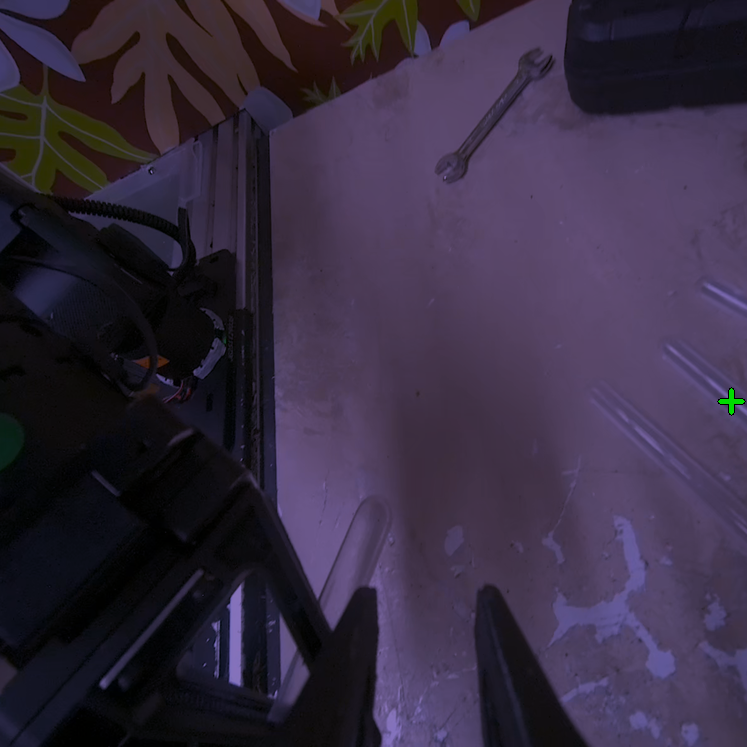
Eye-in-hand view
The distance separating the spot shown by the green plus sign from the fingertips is 232 mm.
